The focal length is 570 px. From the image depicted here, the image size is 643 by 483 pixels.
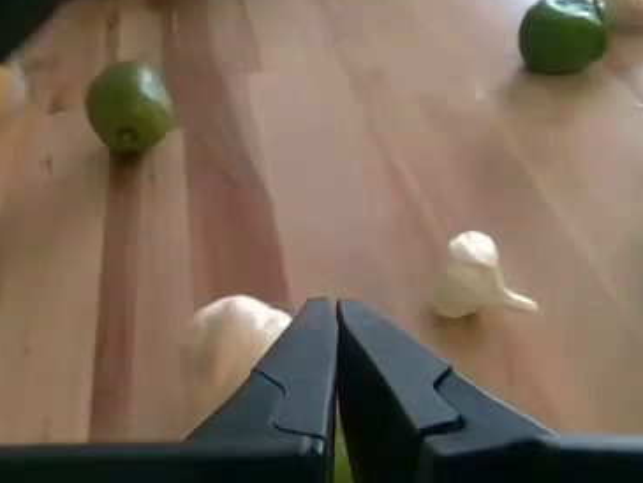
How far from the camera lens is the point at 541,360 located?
0.763 ft

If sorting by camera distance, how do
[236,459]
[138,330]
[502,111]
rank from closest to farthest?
[236,459], [138,330], [502,111]

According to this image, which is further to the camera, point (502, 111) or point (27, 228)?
point (502, 111)

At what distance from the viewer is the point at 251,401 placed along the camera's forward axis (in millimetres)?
66

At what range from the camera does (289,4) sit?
1.444 ft

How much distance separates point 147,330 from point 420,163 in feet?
0.543

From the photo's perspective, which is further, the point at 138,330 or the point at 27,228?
the point at 27,228

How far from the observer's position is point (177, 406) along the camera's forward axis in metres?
0.224

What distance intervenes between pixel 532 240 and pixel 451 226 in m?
0.037

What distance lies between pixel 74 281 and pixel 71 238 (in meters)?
0.029

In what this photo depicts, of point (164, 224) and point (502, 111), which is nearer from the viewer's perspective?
point (164, 224)

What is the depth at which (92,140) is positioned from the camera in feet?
1.110

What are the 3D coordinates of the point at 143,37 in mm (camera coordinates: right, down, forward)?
(-134, -154, 419)

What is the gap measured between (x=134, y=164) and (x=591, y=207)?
0.242m

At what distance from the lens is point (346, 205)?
0.960ft

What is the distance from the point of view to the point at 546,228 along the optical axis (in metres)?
0.277

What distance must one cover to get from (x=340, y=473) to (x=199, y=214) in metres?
0.162

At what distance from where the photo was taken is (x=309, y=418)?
0.204 feet

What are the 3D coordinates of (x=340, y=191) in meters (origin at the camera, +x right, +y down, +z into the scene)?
(0.010, -0.026, 0.300)

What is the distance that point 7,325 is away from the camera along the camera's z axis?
252 mm

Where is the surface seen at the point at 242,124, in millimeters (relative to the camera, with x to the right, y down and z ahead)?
(-48, -71, 342)

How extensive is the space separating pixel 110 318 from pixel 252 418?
0.211 metres

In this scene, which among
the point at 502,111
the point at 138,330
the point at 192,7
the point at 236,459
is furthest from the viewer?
the point at 192,7
